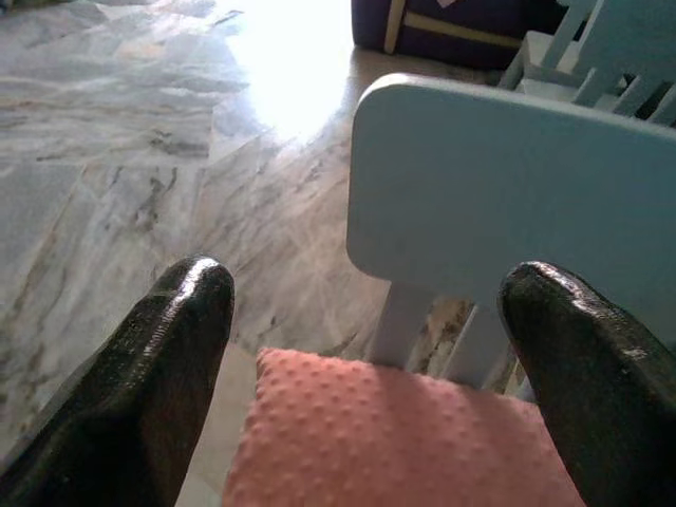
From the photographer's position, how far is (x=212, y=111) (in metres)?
1.344

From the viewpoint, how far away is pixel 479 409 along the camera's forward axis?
442 mm

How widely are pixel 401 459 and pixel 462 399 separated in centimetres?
9.6

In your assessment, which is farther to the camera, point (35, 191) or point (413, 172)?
point (35, 191)

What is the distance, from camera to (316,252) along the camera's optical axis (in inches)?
40.73

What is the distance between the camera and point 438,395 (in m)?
0.452

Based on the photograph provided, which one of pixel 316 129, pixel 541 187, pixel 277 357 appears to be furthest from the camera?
pixel 316 129

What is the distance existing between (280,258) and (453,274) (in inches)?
25.77

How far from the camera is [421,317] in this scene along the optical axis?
459 mm

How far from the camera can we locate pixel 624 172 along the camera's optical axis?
32.8cm

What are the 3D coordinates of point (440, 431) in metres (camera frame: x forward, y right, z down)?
(0.420, 0.097, 0.174)

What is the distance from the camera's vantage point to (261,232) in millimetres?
1052

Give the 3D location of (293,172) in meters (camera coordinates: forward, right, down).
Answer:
(1.208, -0.138, -0.232)

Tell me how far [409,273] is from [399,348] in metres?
0.112

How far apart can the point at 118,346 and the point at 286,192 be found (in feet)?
3.641

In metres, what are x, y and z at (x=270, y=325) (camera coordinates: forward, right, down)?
(0.897, -0.149, 0.149)

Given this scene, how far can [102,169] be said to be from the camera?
43.89 inches

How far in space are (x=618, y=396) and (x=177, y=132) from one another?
1.357 metres

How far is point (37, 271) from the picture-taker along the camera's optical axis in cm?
90.4

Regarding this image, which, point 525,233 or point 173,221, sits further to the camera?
point 173,221

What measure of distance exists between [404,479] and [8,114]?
1427 millimetres

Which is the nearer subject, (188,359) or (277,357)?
(188,359)

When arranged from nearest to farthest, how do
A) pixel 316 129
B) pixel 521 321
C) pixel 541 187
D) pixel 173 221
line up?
pixel 521 321, pixel 541 187, pixel 173 221, pixel 316 129
